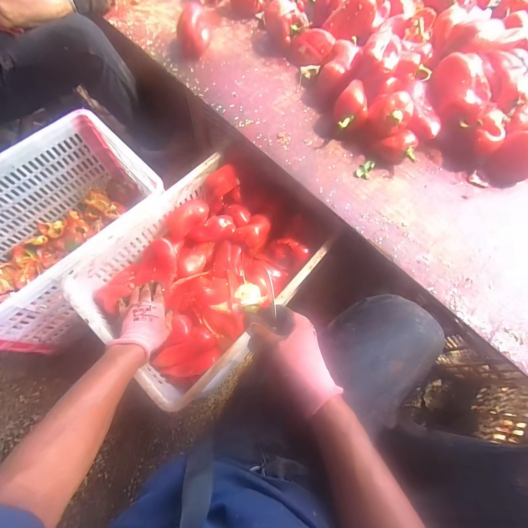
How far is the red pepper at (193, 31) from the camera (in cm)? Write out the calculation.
Opposite edges: (186, 3), (199, 58)
Real size ≈ 14.0 cm
Size in pixels = √((199 − 186)² + (58 − 3)²) = 57 px
Focal length ≈ 280 px
Depth = focal length × real size / size in pixels = 280 × 14.0 / 57 = 68.8 cm
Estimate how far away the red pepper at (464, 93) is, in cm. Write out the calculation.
Opposite edges: (458, 52), (458, 122)
Real size ≈ 13.8 cm
Size in pixels = 122 − 52 = 70 px
Depth = focal length × real size / size in pixels = 280 × 13.8 / 70 = 55.2 cm
